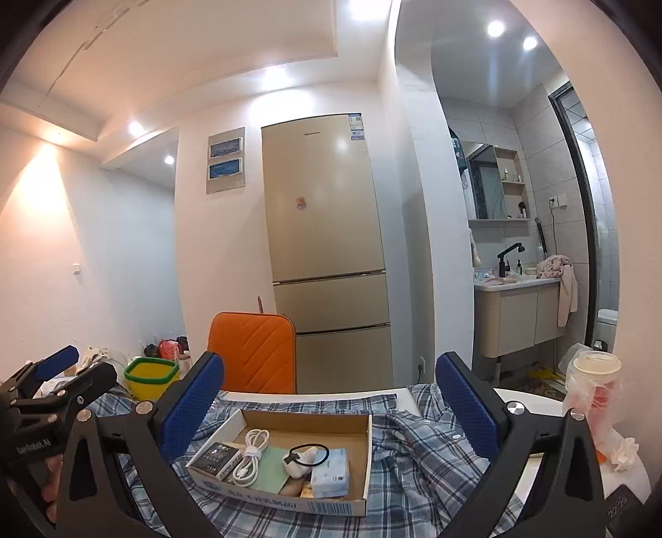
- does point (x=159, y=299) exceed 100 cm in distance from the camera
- yes
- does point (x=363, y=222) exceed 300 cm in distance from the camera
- no
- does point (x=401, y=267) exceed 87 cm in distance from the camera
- yes
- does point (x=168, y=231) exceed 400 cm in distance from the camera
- no
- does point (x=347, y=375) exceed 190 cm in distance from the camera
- no
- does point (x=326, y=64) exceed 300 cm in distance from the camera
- no
